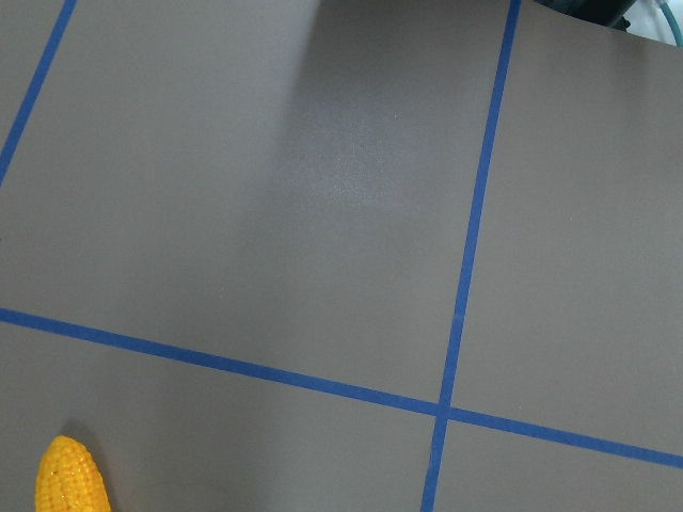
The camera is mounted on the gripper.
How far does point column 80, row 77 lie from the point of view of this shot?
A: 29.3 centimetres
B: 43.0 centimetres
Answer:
B
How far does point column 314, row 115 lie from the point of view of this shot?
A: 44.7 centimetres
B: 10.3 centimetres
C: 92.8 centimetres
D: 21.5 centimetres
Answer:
A
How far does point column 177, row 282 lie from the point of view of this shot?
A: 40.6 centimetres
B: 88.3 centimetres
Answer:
A
